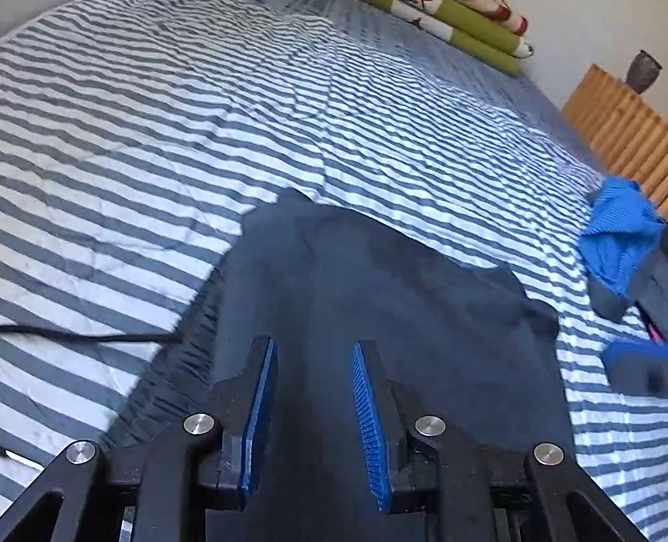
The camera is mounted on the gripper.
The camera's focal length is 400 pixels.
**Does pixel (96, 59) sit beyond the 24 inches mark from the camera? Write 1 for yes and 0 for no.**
0

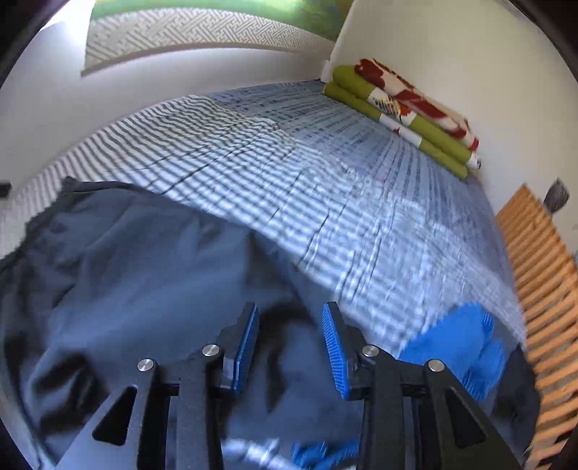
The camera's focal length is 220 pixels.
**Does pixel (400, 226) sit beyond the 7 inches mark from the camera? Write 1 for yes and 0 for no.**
1

